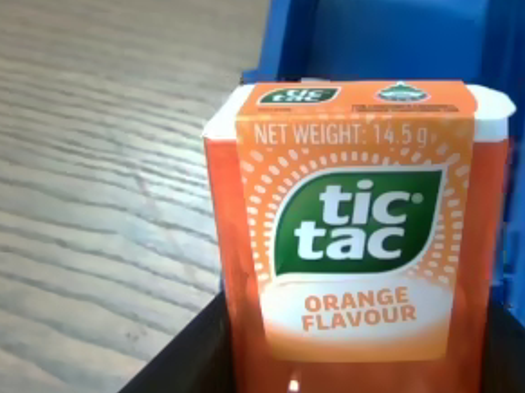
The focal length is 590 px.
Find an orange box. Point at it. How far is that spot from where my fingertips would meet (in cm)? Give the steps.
Where the fingertips would meet: at (347, 331), depth ≈ 9.6 cm
Orange box: at (356, 166), depth ≈ 7.3 cm
Ahead = object depth - fingertip depth = 7.3 - 9.6 = -2.3 cm
Right of the fingertips ≈ 0.1 cm
Down from the fingertips ≈ -2.9 cm
Straight-line distance = sqrt(ahead^2 + right^2 + down^2) = sqrt((-2.3)^2 + 0.1^2 + (-2.9)^2) = 3.7 cm
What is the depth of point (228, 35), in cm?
28.3
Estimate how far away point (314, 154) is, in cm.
7.2
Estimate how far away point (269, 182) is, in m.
0.073
